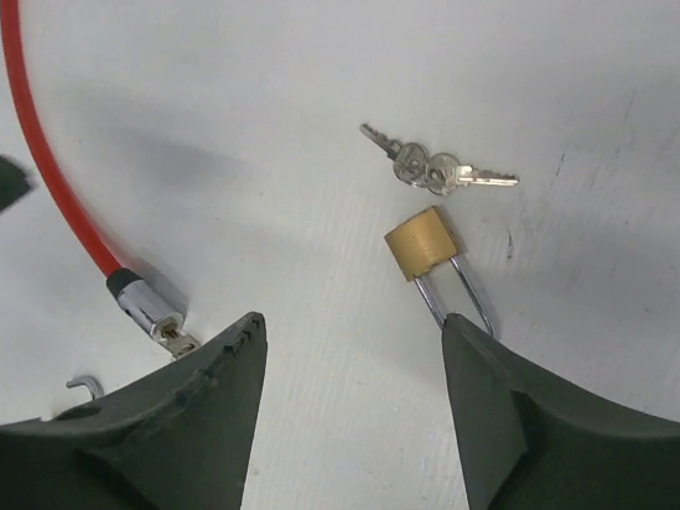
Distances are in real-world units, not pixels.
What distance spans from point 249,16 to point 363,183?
0.436 ft

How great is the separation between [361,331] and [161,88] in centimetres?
22.1

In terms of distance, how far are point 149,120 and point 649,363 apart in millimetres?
334

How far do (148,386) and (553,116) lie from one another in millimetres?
192

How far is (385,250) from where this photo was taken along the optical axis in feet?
0.814

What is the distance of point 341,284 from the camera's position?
26.3 centimetres

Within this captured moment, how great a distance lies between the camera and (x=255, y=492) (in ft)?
0.973

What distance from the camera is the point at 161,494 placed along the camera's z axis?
0.228ft

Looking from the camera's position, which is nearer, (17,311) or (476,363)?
(476,363)

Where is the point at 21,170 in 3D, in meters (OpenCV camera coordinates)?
(-0.129, -0.034, 0.199)

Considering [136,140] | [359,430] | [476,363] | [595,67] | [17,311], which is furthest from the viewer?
[17,311]

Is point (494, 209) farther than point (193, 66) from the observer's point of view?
No

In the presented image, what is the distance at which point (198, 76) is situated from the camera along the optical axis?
1.048 feet

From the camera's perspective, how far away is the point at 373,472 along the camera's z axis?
9.96 inches

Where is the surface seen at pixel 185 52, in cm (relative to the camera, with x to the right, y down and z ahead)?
(-10.3, -13.5, 32.6)

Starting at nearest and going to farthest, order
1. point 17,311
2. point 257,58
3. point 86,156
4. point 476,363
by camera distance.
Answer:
point 476,363 < point 257,58 < point 86,156 < point 17,311

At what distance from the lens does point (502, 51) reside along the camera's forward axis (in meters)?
0.217

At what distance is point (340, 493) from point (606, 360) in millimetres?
158

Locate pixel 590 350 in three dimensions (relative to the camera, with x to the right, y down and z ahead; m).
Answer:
(0.106, 0.041, 0.197)

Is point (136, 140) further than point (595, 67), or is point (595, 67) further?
point (136, 140)

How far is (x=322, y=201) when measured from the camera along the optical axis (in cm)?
26.9

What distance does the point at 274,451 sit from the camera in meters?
0.289

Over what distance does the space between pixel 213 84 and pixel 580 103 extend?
219 millimetres
